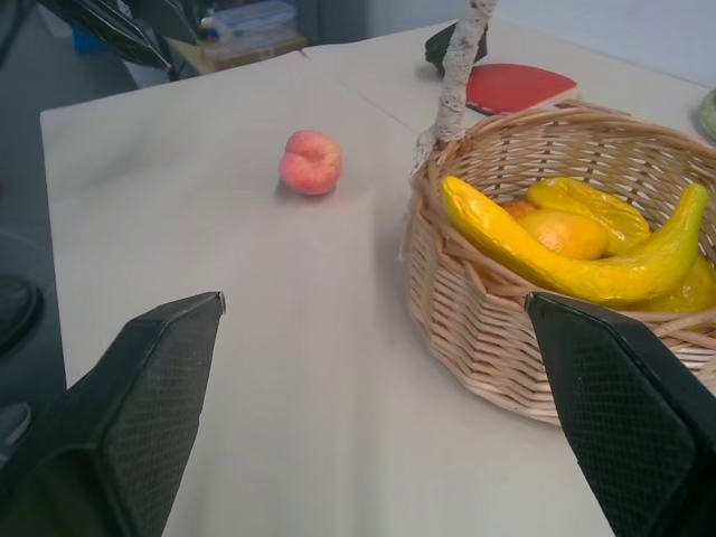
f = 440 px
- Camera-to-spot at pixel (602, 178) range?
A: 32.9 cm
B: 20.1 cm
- A
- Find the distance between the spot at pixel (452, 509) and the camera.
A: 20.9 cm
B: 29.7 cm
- A
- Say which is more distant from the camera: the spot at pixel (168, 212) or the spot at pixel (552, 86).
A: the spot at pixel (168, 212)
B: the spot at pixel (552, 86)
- B
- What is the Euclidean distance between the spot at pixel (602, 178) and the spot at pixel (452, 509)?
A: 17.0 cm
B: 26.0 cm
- B
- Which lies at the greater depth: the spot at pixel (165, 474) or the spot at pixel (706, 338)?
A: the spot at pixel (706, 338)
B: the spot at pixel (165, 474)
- A
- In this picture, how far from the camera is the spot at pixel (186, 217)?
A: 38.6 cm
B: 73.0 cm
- A
